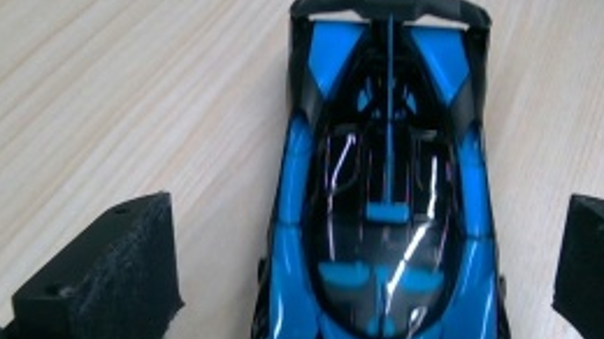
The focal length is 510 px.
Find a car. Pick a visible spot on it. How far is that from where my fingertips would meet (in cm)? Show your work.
Where the fingertips would meet: pixel (365, 221), depth: about 11.4 cm
Car: pixel (382, 333), depth: about 13.0 cm
Forward = object depth - fingertip depth = 13.0 - 11.4 = 1.6 cm
Right of the fingertips: about 0.6 cm
Down from the fingertips: about 3.0 cm
Straight-line distance = sqrt(forward^2 + right^2 + down^2) = sqrt(1.6^2 + 0.6^2 + 3.0^2) = 3.5 cm
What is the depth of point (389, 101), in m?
0.160
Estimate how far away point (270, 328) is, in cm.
13.0
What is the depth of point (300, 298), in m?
0.133
